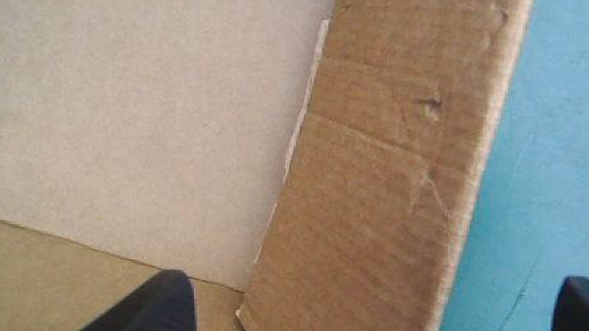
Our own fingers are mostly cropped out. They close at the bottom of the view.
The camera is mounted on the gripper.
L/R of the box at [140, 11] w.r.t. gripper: left
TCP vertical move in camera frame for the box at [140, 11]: up
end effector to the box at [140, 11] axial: 17 centimetres
